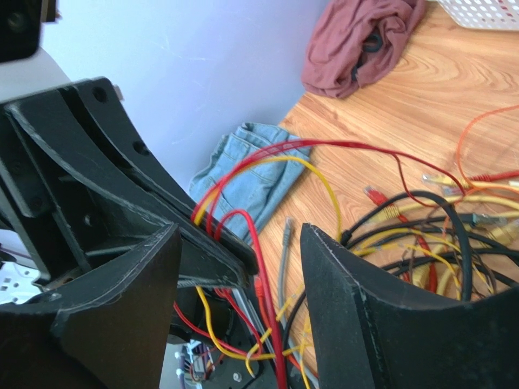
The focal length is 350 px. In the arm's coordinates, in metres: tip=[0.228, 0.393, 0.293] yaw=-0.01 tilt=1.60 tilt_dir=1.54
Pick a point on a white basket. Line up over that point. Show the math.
White basket: pixel (510, 19)
Spot straight below the gripper: (460, 366)
Error right in the image: about 0.189 m
Error up in the image: about 0.303 m
Image right, in the arm's axes = (cos(yaw), sin(yaw)) = (cos(-0.01), sin(-0.01)) = (1.000, -0.010)
Image up, in the arm's axes = (-sin(yaw), cos(yaw)) = (0.010, 1.000)
Move = error right * image right + error up * image up = 0.189 * (1.000, -0.010) + 0.303 * (0.010, 1.000) = (0.192, 0.301) m
Target = tip + move = (0.228, 0.393) + (0.192, 0.301) = (0.420, 0.694) m
Distance to move = sqrt(0.192^2 + 0.301^2) = 0.357 m
Lined up before moving (within 0.02 m)? 0.357 >= 0.02, so no
